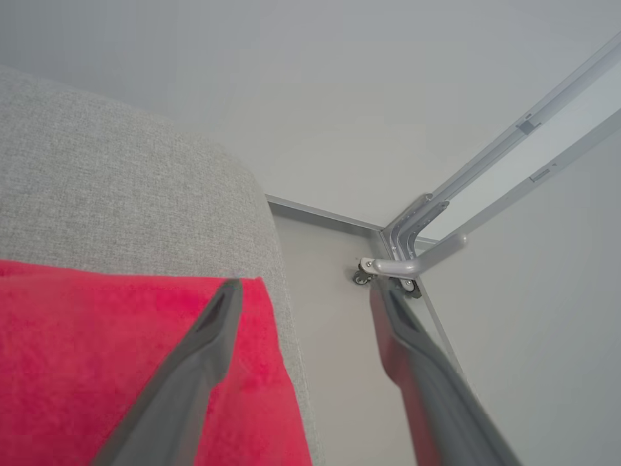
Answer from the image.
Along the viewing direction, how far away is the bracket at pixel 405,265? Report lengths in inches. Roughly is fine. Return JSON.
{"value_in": 33}
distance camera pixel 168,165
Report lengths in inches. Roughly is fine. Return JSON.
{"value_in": 10}
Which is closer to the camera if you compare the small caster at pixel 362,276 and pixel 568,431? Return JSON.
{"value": "pixel 568,431"}
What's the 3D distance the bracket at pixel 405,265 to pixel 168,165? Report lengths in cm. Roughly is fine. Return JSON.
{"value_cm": 69}
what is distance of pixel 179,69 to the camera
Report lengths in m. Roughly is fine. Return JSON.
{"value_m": 0.48}
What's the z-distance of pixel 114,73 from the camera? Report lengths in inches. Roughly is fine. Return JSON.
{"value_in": 18}
